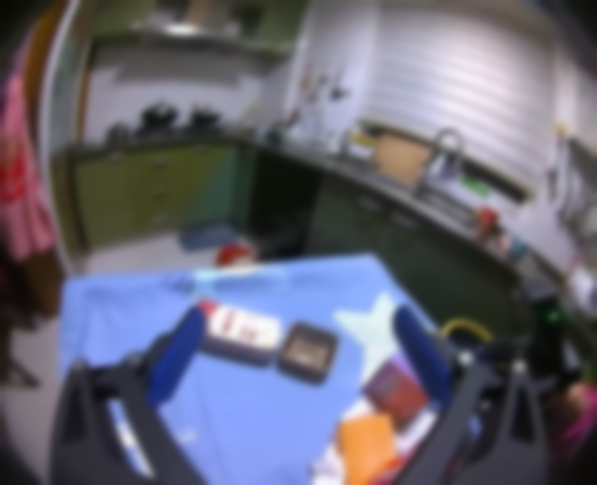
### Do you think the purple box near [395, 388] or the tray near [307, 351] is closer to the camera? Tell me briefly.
Going with the purple box.

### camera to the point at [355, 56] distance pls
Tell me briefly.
Roughly 1.31 m.

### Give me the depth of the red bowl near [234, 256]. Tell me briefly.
It's about 1.35 m away.

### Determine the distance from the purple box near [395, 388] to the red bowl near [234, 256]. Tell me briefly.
My estimate is 1.24 m.

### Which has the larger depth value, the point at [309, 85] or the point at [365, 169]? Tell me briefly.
the point at [309, 85]

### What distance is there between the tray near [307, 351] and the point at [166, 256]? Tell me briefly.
Straight line: 1.52 m.

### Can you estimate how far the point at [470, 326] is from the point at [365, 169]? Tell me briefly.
1.14 m or so.

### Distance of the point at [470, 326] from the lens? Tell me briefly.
0.47 m or so.

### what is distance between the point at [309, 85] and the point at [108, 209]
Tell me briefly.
Straight line: 1.90 m.

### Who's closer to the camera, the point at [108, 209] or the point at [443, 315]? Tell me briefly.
The point at [443, 315], it seems.

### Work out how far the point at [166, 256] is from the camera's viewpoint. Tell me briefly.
Roughly 1.48 m.

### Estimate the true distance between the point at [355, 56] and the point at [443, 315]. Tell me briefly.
Estimated: 1.88 m.

